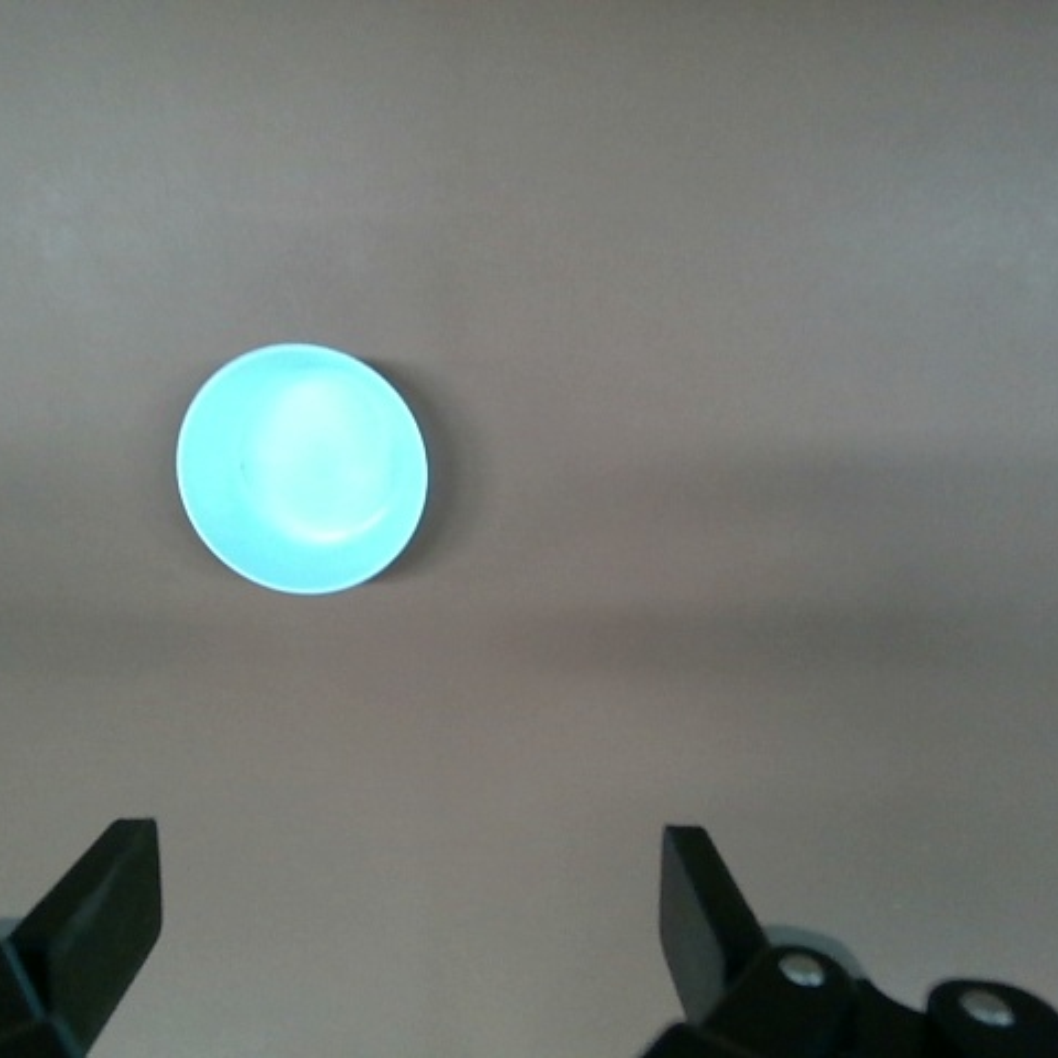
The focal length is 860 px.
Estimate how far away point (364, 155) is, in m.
0.413
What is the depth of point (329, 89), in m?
0.407
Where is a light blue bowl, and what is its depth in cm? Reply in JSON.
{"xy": [300, 450], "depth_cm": 44.4}
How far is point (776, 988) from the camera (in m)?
0.101
